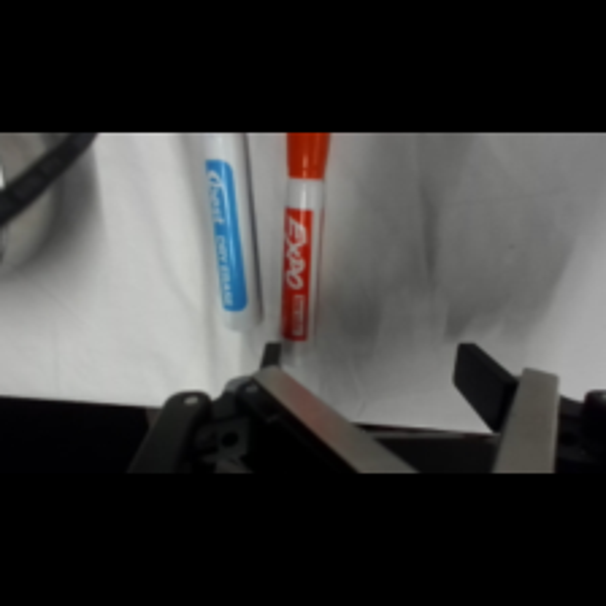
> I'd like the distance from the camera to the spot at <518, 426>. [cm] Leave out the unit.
8.4
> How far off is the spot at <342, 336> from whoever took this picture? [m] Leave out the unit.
0.180
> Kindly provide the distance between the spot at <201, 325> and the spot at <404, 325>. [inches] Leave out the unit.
4.3
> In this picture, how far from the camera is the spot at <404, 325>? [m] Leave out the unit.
0.176
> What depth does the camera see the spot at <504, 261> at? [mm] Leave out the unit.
159
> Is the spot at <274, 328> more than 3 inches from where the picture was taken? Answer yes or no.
yes
